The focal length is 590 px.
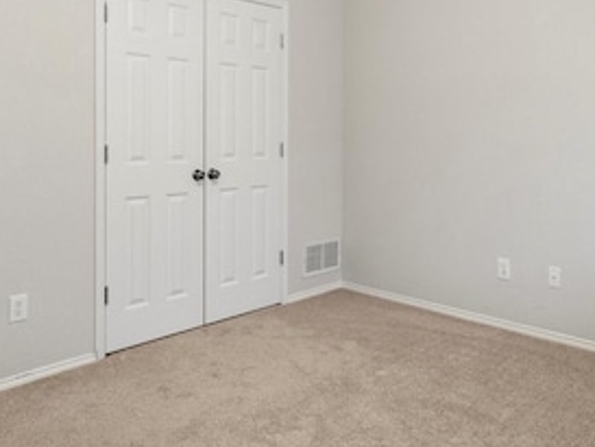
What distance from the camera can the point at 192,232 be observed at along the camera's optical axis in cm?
359

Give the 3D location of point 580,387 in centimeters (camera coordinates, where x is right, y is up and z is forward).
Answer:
(132, -73, 276)

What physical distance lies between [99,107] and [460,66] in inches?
84.4

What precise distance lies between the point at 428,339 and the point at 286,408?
110 centimetres

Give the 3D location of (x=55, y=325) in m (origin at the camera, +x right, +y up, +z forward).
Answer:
(-1.17, -0.47, 3.09)

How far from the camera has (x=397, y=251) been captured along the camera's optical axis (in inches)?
161

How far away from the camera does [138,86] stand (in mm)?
3230

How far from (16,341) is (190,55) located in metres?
1.73

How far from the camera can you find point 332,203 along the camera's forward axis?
171 inches

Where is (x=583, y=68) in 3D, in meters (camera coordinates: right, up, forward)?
(1.55, 0.84, 2.99)

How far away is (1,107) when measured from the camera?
2.76 m

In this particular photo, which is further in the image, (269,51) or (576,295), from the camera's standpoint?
(269,51)

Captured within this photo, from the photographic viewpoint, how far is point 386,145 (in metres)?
4.04

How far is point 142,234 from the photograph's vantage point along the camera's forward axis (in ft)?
11.0

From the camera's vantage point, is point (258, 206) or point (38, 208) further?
point (258, 206)

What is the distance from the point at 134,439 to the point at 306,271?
1984mm

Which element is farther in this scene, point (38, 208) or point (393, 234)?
point (393, 234)

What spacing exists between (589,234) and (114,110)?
2.63 metres

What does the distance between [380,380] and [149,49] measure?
2125 millimetres

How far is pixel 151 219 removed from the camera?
339cm

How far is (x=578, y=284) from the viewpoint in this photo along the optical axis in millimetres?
3184
